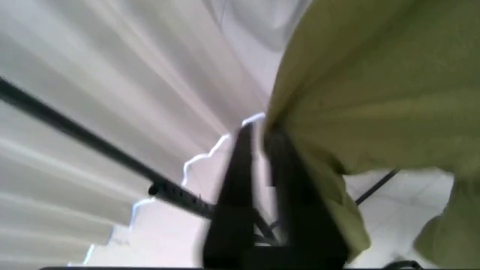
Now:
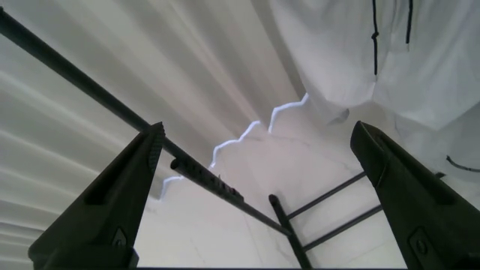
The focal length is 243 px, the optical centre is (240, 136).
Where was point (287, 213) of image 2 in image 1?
[267, 224]
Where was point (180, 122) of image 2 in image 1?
[146, 142]
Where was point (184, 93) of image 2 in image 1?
[149, 111]
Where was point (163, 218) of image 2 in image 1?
[135, 247]
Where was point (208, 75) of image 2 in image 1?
[173, 91]
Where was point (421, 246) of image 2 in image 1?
on the gripper
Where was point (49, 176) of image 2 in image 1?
out of view
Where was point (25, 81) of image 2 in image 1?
out of view
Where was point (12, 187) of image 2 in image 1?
out of view
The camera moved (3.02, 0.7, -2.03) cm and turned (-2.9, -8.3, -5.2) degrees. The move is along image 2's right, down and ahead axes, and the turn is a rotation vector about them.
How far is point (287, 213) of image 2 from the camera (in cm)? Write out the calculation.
Same point in image 1: (267, 224)
Lens distortion: small
Corrected for the turn = (267, 224) rotated by (2.9, 8.3, 5.2) degrees = (295, 216)
Shift in x = 295 − 287 = 8 px, too small to triangulate
Estimated depth ≈ 108.9 cm
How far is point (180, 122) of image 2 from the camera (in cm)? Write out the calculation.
Same point in image 1: (146, 142)
Lens distortion: small
Corrected for the turn = (146, 142) rotated by (2.9, 8.3, 5.2) degrees = (185, 123)
Shift in x = 185 − 180 = 5 px, too small to triangulate
Estimated depth ≈ 124.7 cm
